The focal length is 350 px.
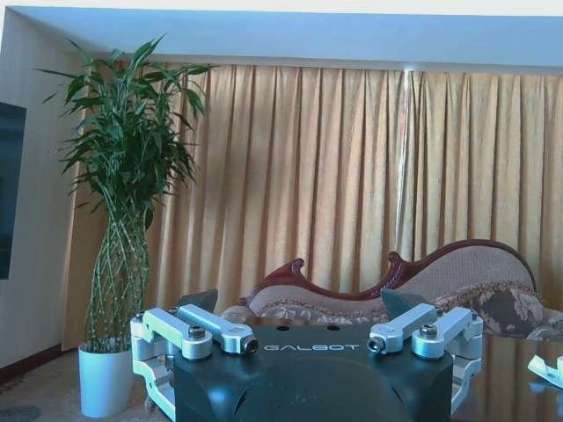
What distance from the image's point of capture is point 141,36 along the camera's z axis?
2275mm

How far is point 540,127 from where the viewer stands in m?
2.588

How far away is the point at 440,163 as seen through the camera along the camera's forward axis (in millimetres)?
2613

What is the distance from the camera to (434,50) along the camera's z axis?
224.7 centimetres

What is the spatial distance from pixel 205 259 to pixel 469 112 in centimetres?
231.8

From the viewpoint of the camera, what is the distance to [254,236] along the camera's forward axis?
8.663ft

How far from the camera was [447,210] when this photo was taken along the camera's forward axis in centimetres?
260.5

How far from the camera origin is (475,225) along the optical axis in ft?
8.447

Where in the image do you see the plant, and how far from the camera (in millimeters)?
[124, 229], 1954 millimeters

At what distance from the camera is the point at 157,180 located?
1.923m

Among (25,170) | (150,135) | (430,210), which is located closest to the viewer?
(150,135)

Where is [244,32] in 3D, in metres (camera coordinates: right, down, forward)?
(-0.239, -1.145, 2.162)

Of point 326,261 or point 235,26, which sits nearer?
point 235,26

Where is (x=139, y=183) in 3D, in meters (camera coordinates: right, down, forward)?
(-0.817, -0.182, 1.964)

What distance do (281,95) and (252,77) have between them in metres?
0.271

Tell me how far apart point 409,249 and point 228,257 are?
135.8cm

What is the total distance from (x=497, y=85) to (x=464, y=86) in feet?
0.802
